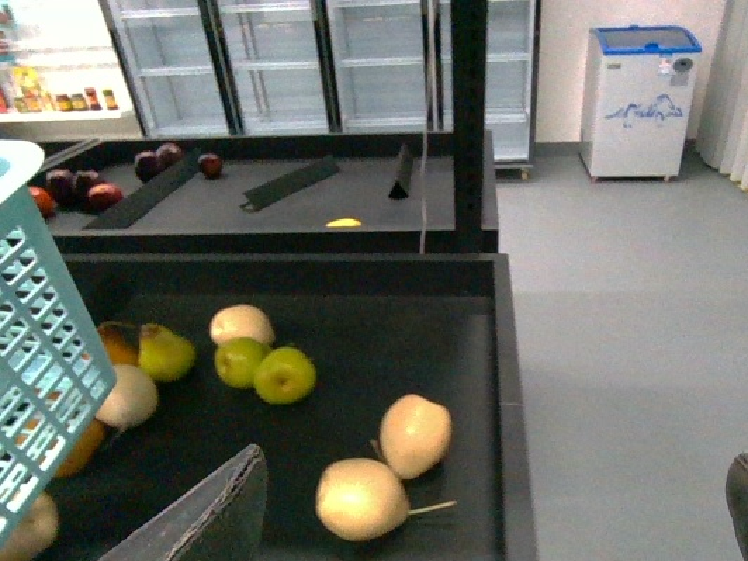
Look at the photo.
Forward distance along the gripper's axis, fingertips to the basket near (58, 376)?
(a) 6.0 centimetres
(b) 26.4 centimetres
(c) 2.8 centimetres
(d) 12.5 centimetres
b
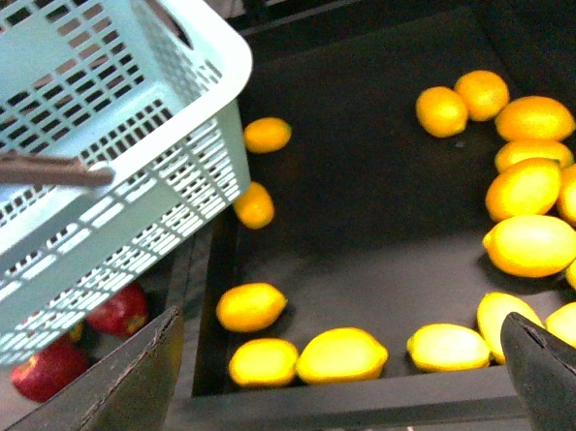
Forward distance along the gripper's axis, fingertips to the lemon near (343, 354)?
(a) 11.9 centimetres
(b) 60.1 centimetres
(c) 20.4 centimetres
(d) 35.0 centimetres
c
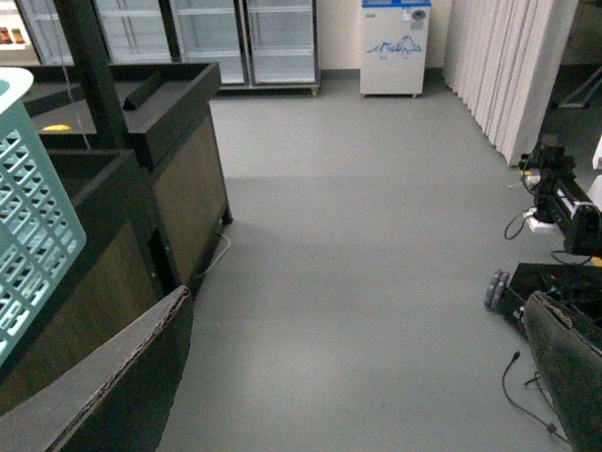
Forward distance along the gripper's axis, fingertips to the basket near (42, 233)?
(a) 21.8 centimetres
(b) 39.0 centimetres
a
